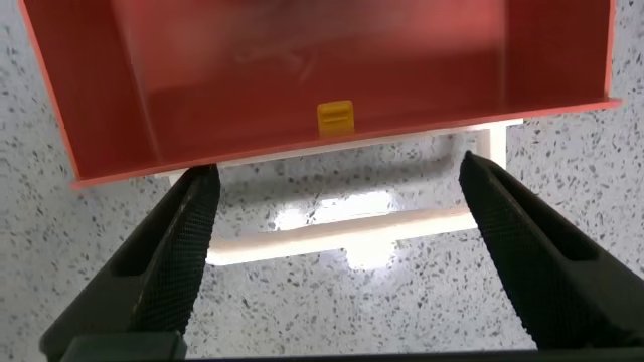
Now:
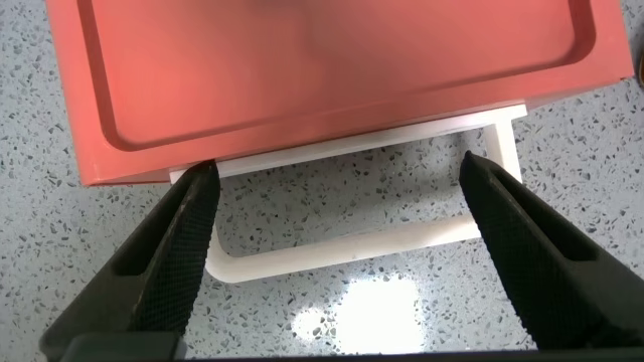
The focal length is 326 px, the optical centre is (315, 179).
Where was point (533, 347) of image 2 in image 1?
hidden
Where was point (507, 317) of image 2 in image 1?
hidden
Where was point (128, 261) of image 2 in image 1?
on the gripper
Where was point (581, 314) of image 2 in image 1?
on the gripper
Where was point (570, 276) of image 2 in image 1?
on the gripper
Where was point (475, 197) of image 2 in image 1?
on the gripper
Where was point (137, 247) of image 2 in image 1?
on the gripper
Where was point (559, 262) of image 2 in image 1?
on the gripper
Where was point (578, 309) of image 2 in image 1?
on the gripper
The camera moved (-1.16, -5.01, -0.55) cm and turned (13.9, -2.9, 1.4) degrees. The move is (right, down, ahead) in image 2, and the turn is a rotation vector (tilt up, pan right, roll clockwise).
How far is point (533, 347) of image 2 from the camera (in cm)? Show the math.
Same point in image 1: hidden, so can't triangulate
Estimated depth: about 18.7 cm
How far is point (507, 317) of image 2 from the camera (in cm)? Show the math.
Same point in image 1: hidden, so can't triangulate
Estimated depth: about 18.8 cm
